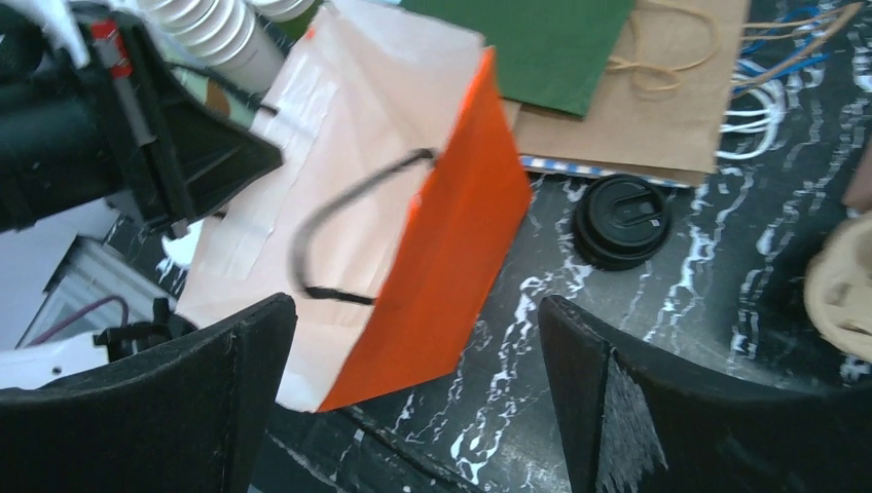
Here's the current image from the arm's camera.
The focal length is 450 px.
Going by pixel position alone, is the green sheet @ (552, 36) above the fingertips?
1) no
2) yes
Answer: 2
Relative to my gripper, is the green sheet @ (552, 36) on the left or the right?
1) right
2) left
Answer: 1
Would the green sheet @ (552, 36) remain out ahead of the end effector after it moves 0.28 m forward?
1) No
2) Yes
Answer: 2
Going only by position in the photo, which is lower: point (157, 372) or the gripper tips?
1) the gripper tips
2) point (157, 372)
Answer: 2
